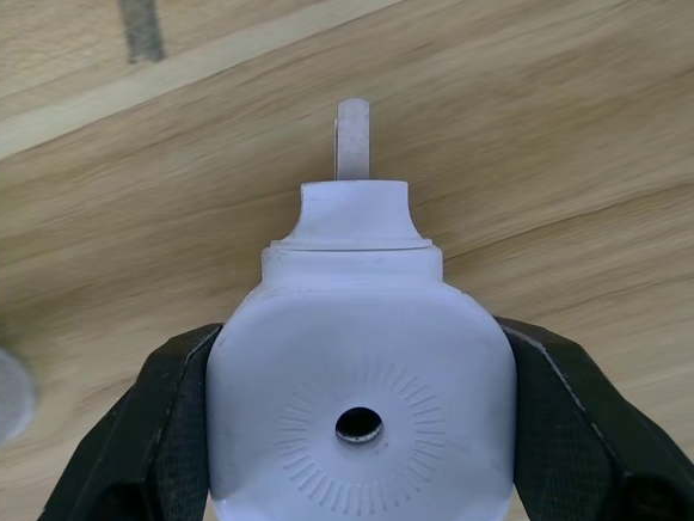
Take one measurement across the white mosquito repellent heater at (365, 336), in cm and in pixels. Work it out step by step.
True size ≈ 5.1 cm
Edges: (217, 336), (505, 336)
Size in pixels = 505 − 217 = 288 px
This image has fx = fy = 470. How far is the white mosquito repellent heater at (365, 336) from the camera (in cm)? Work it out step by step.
Depth = focal length × true size / size in pixels = 470 × 5.1 / 288 = 8.3 cm
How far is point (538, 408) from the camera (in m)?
0.076
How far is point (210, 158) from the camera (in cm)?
11.6
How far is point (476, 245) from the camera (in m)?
0.119
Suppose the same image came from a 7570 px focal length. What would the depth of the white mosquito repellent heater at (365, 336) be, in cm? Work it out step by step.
Depth = focal length × true size / size in pixels = 7570 × 5.1 / 288 = 134.1 cm
